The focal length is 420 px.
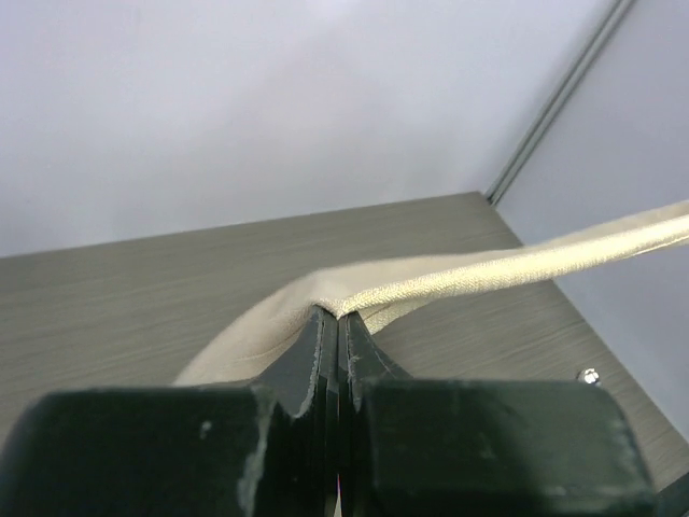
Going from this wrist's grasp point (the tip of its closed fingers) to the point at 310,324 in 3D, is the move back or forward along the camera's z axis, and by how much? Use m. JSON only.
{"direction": "back", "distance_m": 0.034}

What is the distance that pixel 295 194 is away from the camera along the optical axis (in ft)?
2.727

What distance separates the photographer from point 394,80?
717 millimetres

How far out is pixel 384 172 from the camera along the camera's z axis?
89.0cm

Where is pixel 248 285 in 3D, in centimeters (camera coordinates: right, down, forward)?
(-17.0, 4.4, 73.7)

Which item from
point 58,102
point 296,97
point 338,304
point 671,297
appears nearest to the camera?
point 338,304

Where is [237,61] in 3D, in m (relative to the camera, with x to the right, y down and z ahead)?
(-0.151, -0.278, 0.588)

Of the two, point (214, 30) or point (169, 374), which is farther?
point (169, 374)

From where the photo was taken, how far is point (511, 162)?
103.4cm

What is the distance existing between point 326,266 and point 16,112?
511 millimetres

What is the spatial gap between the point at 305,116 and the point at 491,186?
0.598 m

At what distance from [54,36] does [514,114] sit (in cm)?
82.6

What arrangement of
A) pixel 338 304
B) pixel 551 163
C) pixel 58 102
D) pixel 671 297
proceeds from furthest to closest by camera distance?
pixel 551 163 > pixel 671 297 > pixel 58 102 > pixel 338 304

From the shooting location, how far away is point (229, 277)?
0.740 m

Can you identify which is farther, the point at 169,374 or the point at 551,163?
the point at 551,163

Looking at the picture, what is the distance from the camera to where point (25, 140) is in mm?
556

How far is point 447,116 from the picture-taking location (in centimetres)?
83.6

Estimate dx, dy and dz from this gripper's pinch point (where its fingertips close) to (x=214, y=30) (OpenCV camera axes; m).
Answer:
(-0.167, -0.317, 0.396)

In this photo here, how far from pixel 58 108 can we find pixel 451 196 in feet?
2.643

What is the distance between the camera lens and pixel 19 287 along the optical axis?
0.640 m

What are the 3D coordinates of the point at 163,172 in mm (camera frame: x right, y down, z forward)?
(-294, -141, 677)

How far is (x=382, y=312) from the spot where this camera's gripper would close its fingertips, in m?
0.022

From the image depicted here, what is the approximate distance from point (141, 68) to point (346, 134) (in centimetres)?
34.8

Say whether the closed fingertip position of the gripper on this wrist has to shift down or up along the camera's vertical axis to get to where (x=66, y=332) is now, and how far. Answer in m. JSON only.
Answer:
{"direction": "down", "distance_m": 0.087}

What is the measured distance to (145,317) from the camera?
0.657 m

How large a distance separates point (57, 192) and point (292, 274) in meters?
0.388

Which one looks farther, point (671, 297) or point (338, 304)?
point (671, 297)
